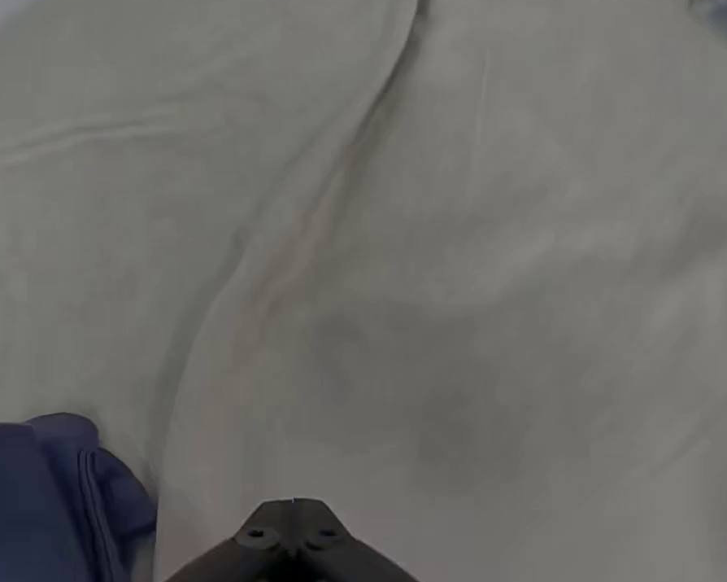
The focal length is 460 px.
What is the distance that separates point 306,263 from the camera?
20.0 centimetres

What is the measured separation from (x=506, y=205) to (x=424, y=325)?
0.077m

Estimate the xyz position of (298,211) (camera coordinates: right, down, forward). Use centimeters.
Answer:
(-3.0, -3.8, 21.5)

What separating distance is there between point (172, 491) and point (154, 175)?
0.168m

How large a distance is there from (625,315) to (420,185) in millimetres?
113

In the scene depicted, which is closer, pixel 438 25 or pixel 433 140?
pixel 433 140

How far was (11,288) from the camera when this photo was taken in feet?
0.640

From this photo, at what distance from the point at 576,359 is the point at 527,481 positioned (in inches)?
2.11

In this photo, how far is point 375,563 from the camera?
0.247 feet

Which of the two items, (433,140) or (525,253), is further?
(433,140)

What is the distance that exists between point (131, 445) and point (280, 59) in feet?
0.833

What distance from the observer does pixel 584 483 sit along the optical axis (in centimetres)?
15.4

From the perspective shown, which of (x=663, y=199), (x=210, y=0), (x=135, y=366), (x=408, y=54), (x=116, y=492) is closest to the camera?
(x=116, y=492)

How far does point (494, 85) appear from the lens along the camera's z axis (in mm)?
265

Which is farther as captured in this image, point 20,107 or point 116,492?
point 20,107

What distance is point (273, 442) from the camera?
0.162 meters

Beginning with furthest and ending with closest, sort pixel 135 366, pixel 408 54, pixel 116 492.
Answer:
pixel 408 54
pixel 135 366
pixel 116 492

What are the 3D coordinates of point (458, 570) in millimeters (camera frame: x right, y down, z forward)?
(36, 96, 141)

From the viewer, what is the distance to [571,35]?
11.72 inches

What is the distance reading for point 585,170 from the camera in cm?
22.8

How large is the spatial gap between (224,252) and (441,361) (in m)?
0.107

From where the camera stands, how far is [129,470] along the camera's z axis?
6.01 inches

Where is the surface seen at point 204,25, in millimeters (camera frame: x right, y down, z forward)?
(-122, -218, 322)
